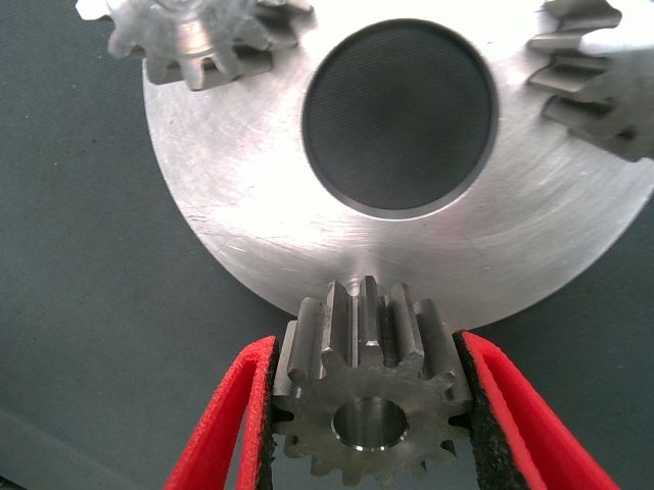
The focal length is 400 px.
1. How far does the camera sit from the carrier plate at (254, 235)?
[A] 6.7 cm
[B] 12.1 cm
B
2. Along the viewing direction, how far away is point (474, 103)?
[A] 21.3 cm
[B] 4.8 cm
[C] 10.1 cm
C
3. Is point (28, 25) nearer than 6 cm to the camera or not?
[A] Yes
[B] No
B
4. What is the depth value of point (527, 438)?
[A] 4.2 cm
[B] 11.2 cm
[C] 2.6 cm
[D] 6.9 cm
D
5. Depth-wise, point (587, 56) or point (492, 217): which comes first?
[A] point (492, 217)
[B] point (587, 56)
B
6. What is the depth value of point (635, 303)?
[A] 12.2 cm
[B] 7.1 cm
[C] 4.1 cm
A
